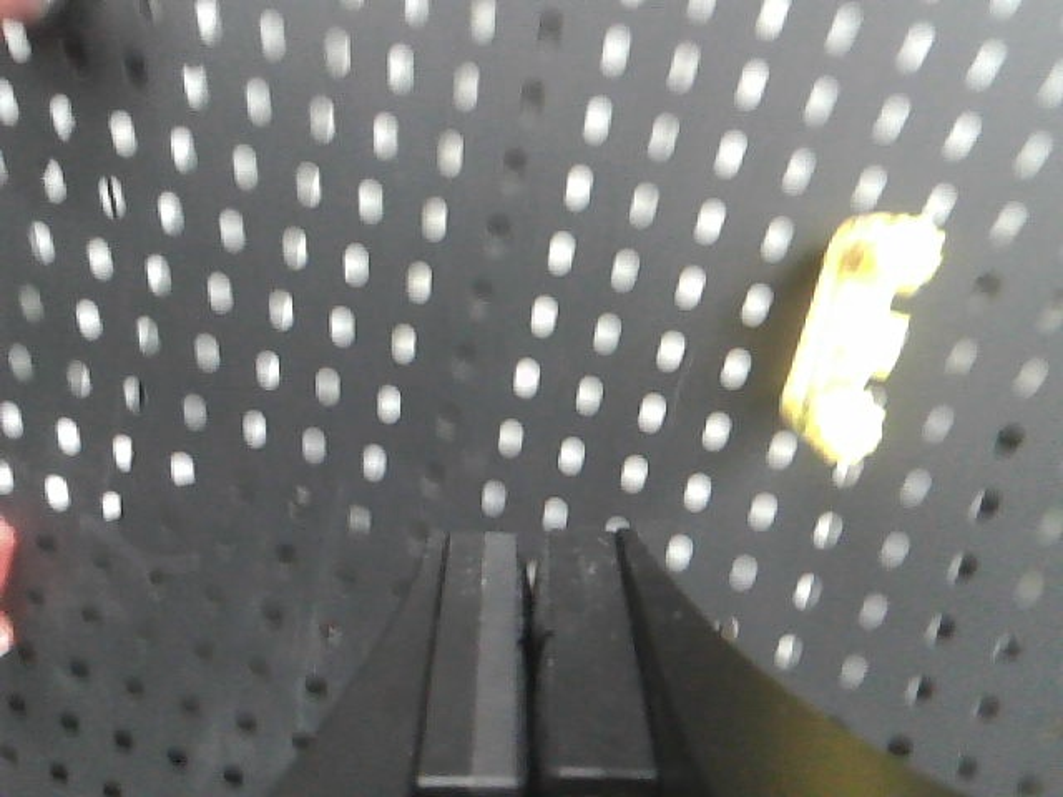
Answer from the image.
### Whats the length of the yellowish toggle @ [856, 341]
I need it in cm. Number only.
5.9

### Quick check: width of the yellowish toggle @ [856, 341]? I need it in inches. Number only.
0.9

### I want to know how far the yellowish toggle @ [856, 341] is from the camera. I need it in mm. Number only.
189

